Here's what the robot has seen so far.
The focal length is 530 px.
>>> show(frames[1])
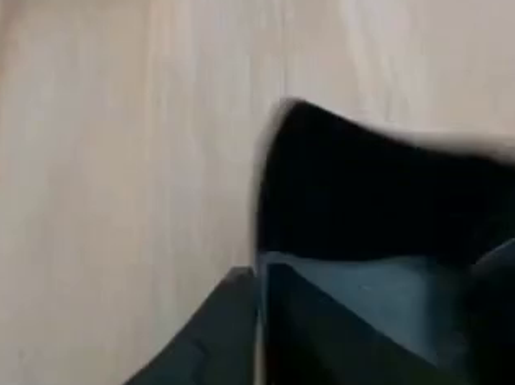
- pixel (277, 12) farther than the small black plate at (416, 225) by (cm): 4
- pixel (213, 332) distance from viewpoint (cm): 7
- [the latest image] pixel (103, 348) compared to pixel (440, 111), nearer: pixel (103, 348)
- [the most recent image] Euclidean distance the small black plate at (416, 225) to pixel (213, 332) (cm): 10
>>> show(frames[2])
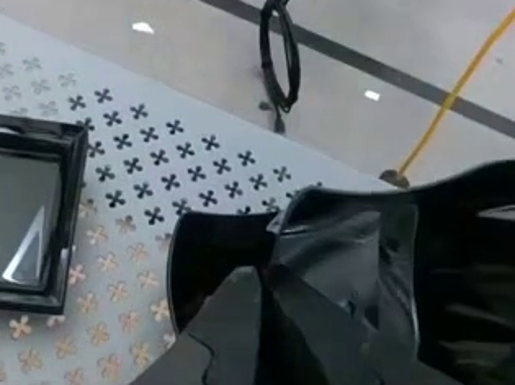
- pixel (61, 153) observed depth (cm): 17
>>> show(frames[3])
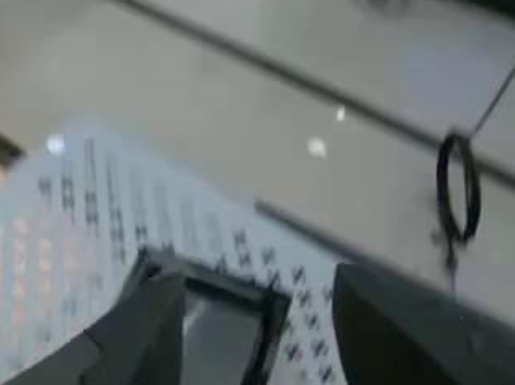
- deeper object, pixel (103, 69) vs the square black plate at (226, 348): pixel (103, 69)
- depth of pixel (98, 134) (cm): 28
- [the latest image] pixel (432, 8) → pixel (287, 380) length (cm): 215
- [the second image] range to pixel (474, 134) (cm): 170
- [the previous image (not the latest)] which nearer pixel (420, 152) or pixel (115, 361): pixel (115, 361)
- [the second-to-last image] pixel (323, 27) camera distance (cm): 172
